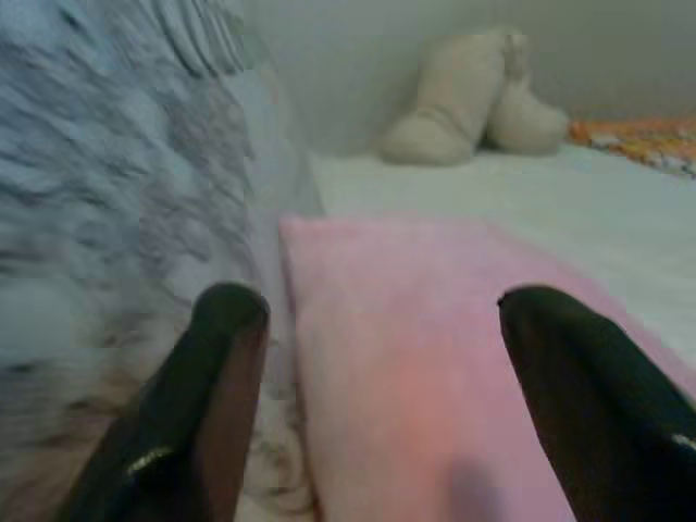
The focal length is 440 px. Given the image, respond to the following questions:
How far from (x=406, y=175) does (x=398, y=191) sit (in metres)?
0.088

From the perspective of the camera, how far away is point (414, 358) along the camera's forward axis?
19.6cm

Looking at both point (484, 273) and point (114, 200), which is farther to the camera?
point (484, 273)

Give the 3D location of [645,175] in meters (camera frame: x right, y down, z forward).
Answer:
(0.608, -0.179, 0.916)

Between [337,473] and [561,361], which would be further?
[337,473]

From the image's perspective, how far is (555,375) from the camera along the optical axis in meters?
0.080

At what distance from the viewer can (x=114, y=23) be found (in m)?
0.164

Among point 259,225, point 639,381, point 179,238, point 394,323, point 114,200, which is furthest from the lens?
point 259,225

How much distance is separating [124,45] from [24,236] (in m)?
0.108

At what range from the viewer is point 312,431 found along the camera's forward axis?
0.195 metres

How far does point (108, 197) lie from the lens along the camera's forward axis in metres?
0.126

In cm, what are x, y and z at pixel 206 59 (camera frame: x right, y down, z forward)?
(-9.1, -12.8, 28.0)

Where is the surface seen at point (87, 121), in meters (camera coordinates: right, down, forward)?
(-0.075, -0.040, 0.128)

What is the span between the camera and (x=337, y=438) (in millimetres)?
182

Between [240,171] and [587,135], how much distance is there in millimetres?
1149

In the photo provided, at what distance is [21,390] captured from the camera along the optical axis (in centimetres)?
8.6

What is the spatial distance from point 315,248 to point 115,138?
18.5 cm

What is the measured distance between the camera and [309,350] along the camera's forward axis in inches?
9.17

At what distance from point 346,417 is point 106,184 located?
125 mm

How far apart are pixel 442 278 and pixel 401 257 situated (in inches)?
1.50

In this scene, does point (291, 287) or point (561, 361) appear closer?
point (561, 361)

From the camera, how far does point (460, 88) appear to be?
0.983 m

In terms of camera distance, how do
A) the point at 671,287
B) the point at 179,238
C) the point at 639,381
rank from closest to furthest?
the point at 639,381 < the point at 179,238 < the point at 671,287
